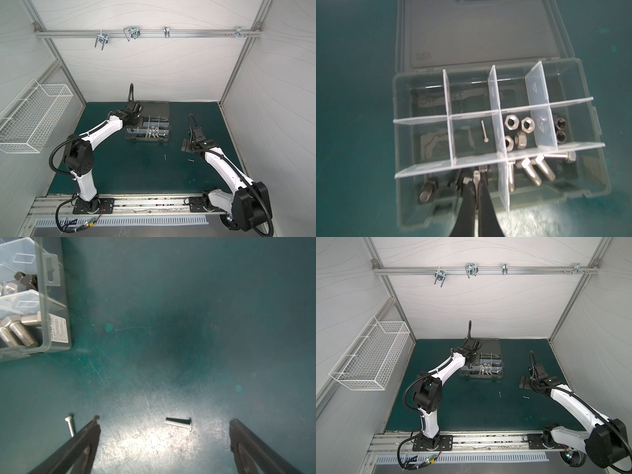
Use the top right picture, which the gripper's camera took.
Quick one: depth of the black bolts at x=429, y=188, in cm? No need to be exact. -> 20
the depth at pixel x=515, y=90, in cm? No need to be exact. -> 25
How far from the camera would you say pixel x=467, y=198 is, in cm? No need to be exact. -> 8
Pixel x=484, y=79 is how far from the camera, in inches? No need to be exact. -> 10
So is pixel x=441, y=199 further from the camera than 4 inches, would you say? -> Yes
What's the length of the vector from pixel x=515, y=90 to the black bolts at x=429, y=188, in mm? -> 209
